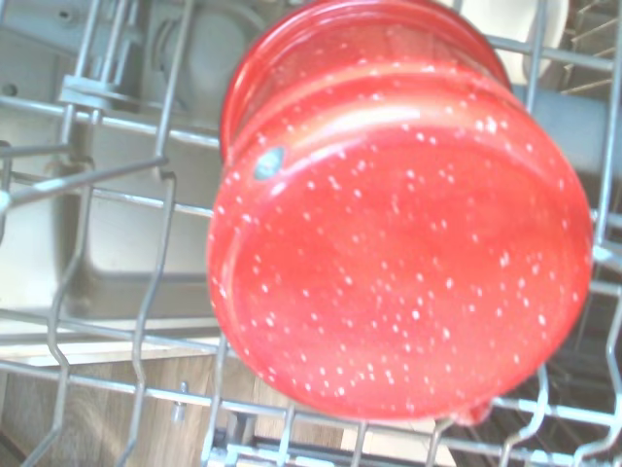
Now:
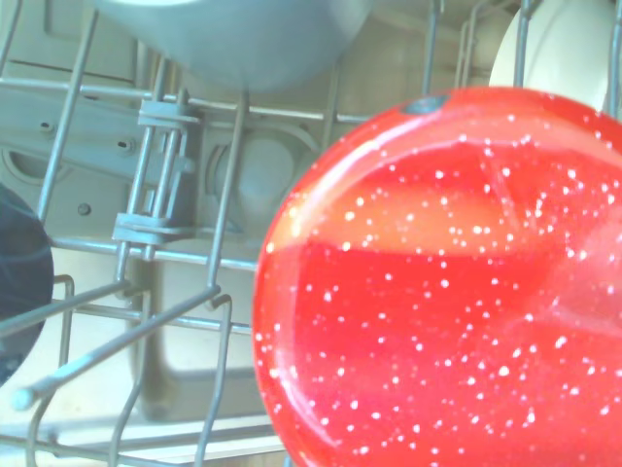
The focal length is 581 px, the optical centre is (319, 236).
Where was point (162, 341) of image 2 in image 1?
[86, 239]
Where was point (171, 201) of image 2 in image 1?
[120, 68]
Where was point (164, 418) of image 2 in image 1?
[85, 316]
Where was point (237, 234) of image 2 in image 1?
[184, 112]
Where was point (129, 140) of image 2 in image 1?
[72, 10]
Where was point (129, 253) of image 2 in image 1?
[76, 117]
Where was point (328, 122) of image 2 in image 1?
[280, 5]
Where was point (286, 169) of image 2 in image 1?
[236, 48]
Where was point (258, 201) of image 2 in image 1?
[207, 78]
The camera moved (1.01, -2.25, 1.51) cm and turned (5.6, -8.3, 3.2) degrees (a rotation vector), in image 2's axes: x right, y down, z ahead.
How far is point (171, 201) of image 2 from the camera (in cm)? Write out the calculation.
Same point in image 1: (120, 68)
Lens distortion: small
Corrected for the turn = (120, 68) rotated by (-5.6, 8.3, -3.2) degrees = (207, 142)
Shift in y = 142 − 201 = -59 px
Pixels from centre = 142 − 236 = -94 px
Depth = (focal length × move down − pixels from centre × move ahead) / shift = (581 × (-2.25) − (-94) × 1.51) / (-59) = (-1307.25 − (-141.94)) / (-59) = -1165.31 / (-59) = 19.8 cm
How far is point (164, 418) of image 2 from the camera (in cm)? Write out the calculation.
Same point in image 1: (85, 316)
Lens distortion: small
Corrected for the turn = (85, 316) rotated by (-5.6, 8.3, -3.2) degrees = (181, 380)
Shift in y = 380 − 418 = -38 px
Pixels from centre = 380 − 236 = 144 px
Depth = (focal length × move down − pixels from centre × move ahead) / shift = (581 × (-2.25) − 144 × 1.51) / (-38) = (-1307.25 − 217.44) / (-38) = -1524.69 / (-38) = 40.1 cm
